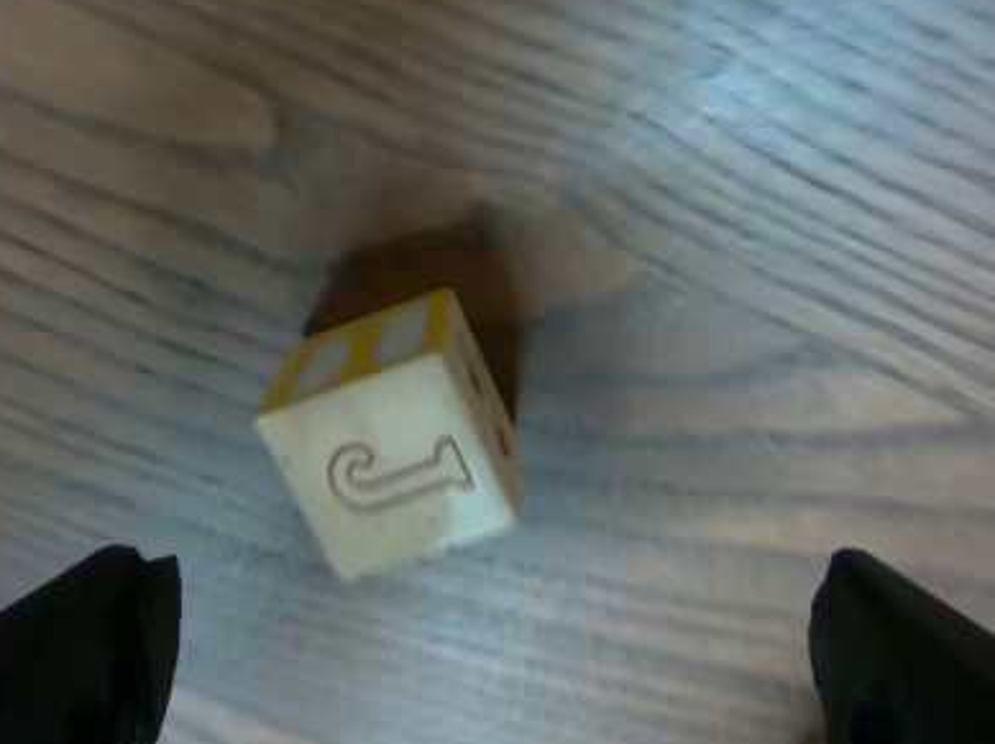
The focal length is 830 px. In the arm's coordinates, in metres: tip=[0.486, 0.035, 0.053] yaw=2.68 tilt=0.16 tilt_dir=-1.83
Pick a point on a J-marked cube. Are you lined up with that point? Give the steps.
J-marked cube: pixel (387, 428)
Where the gripper would land: (466, 483)
Gap right in the image ≈ -0.011 m
Gap up in the image ≈ 0.009 m
Image right, in the arm's axes = (cos(yaw), sin(yaw)) = (cos(2.68), sin(2.68)) = (-0.895, 0.445)
Image up, in the arm's axes = (-sin(yaw), cos(yaw)) = (-0.445, -0.895)
Move = gap right * image right + gap up * image up = -0.011 * (-0.895, 0.445) + 0.009 * (-0.445, -0.895) = (0.006, -0.013) m
New position = tip + move = (0.486, 0.035) + (0.006, -0.013) = (0.492, 0.022) m
Distance to move = sqrt(0.006^2 + (-0.013)^2) = 0.014 m
Lined up (within 0.02 m)? 0.014 < 0.02, so yes
